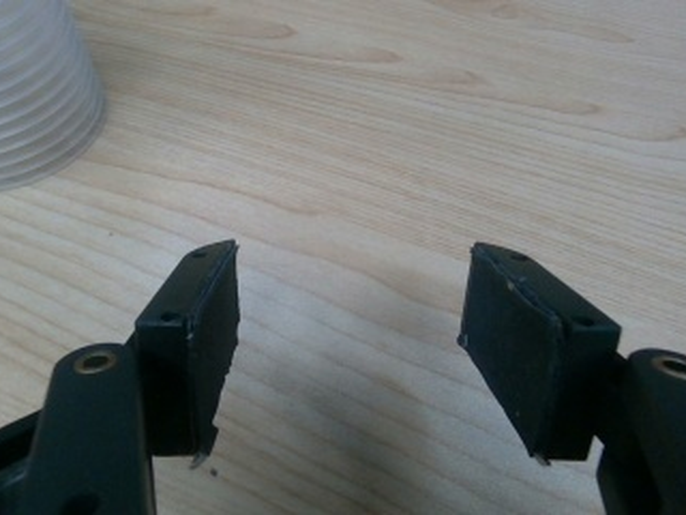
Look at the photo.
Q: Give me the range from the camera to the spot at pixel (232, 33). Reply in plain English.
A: In this image, the depth of the spot at pixel (232, 33) is roughly 20.8 cm.
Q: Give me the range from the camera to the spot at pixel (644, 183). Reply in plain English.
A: In this image, the depth of the spot at pixel (644, 183) is roughly 17.6 cm.
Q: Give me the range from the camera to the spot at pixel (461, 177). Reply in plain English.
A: In this image, the depth of the spot at pixel (461, 177) is roughly 17.0 cm.
